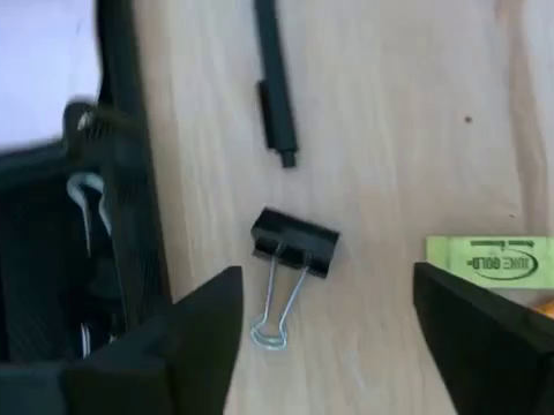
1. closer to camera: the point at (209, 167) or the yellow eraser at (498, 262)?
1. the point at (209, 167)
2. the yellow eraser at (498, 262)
2
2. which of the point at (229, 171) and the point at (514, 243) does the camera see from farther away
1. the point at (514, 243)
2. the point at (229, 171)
2
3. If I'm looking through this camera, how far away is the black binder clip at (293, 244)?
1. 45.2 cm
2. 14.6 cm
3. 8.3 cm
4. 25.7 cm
2
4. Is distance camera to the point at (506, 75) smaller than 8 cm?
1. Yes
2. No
2
